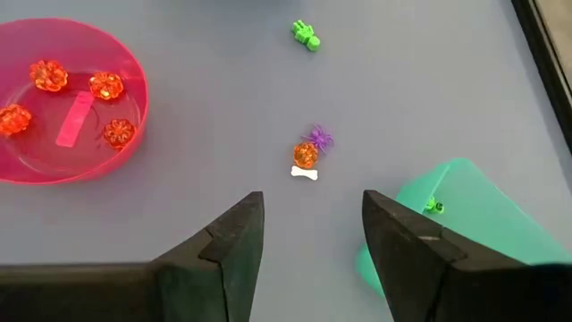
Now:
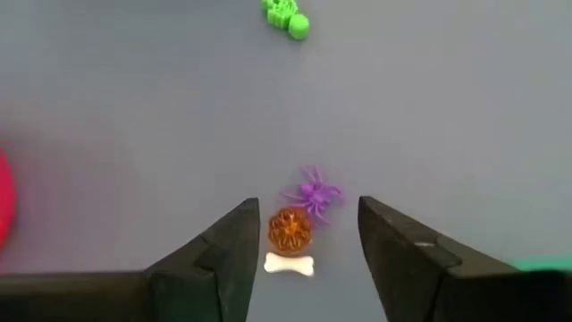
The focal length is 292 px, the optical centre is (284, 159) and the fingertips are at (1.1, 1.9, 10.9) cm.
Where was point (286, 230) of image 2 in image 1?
[303, 153]
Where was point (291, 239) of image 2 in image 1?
[306, 159]
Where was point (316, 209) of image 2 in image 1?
[320, 145]
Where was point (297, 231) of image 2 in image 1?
[309, 155]
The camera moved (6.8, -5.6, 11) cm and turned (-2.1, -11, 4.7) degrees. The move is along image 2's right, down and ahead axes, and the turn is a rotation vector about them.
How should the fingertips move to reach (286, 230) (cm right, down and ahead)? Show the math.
Same point in image 1: (303, 153)
Lens distortion: small
Corrected for the turn = (303, 153) rotated by (2.1, 11, -4.7) degrees = (360, 138)
Disparity in y = 138 - 230 = -92 px
Pixels from centre = 138 - 159 = -21 px
Depth = (focal length * move down - pixels from centre * move ahead) / disparity = (292 * (-5.6) - (-21) * 11) / (-92) = (-1635.2 - (-231)) / (-92) = -1404.2 / (-92) = 15.3 cm
Right of the camera = (x - centre x) * depth / focal length = (286 - 284) * 15.3 / 292 = 0.1 cm
Down from the camera = (y - centre y) * depth / focal length = (230 - 159) * 15.3 / 292 = 3.7 cm
Offset = (right, down, depth) - fingertips = (0.1, 3.7, 15.3) - (1.1, 1.9, 10.9) = (-1.0, 1.8, 4.4) cm
Would closing now pinch that exact spot? no
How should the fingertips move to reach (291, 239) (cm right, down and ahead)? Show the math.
Same point in image 1: (306, 159)
Lens distortion: small
Corrected for the turn = (306, 159) rotated by (2.1, 11, -4.7) degrees = (363, 144)
Disparity in y = 144 - 239 = -95 px
Pixels from centre = 144 - 159 = -15 px
Depth = (focal length * move down - pixels from centre * move ahead) / disparity = (292 * (-5.6) - (-15) * 11) / (-95) = (-1635.2 - (-165)) / (-95) = -1470.2 / (-95) = 15.5 cm
Right of the camera = (x - centre x) * depth / focal length = (291 - 284) * 15.5 / 292 = 0.4 cm
Down from the camera = (y - centre y) * depth / focal length = (239 - 159) * 15.5 / 292 = 4.2 cm
Offset = (right, down, depth) - fingertips = (0.4, 4.2, 15.5) - (1.1, 1.9, 10.9) = (-0.7, 2.3, 4.6) cm
Would closing now pinch that exact spot? no
